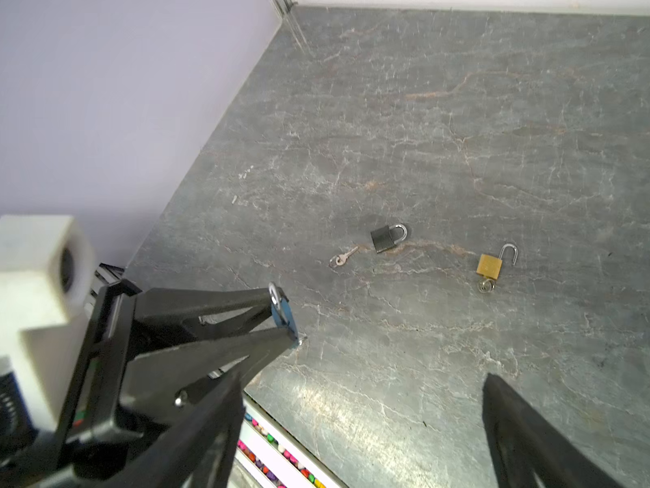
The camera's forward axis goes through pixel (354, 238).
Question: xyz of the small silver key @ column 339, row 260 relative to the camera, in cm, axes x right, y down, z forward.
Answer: (-3.3, 3.6, 41.3)

